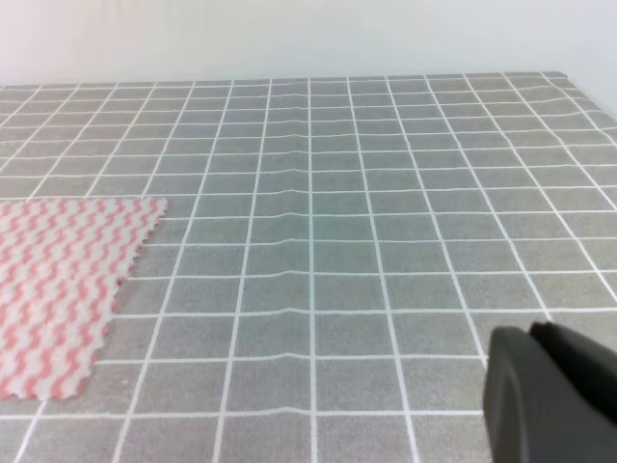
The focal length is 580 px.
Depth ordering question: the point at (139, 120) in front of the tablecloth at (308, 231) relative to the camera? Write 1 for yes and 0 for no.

0

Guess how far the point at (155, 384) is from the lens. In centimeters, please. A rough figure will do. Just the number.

32

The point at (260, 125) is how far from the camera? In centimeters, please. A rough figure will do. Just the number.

62

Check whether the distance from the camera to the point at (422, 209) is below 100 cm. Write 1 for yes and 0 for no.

1

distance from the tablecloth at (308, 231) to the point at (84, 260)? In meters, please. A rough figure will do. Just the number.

0.16

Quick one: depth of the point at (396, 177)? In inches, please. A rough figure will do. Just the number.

20

